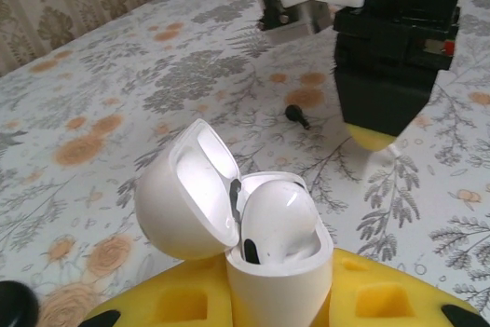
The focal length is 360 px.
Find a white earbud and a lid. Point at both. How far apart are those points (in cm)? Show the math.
White earbud: at (279, 220), depth ≈ 6.9 cm
Lid: at (4, 306), depth ≈ 19.3 cm
Difference across the image ≈ 16.4 cm
Depth difference = 19.3 − 6.9 = 12.4 cm
Distance = √(difference across the image² + depth difference²) = √(16.4² + 12.4²) = 20.6 cm
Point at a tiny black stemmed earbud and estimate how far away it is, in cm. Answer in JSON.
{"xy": [293, 113], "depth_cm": 33.1}
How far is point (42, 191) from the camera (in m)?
0.297
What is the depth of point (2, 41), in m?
0.524
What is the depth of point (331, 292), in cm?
7.1
